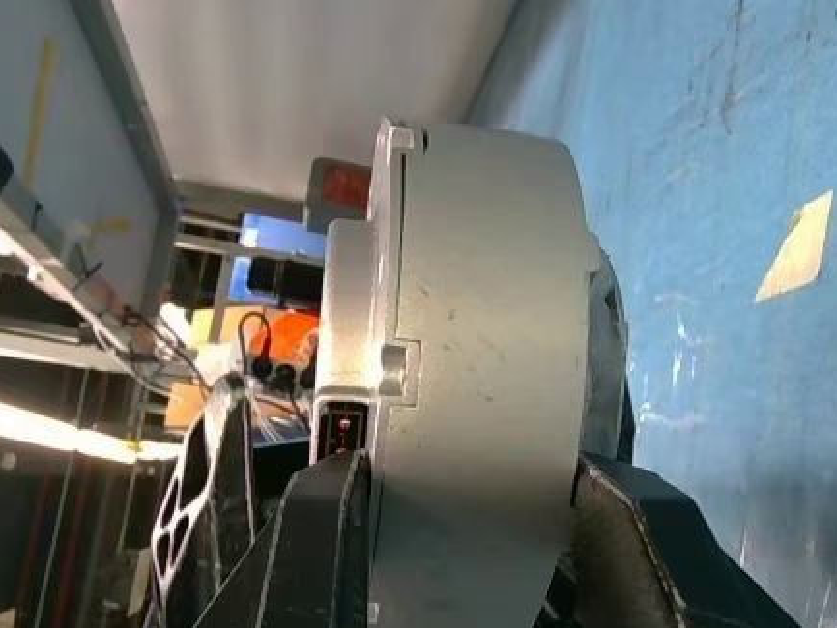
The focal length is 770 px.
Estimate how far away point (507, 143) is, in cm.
10.3
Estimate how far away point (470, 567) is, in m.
0.10
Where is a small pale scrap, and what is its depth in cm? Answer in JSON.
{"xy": [795, 244], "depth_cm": 22.4}
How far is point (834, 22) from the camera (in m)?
0.23
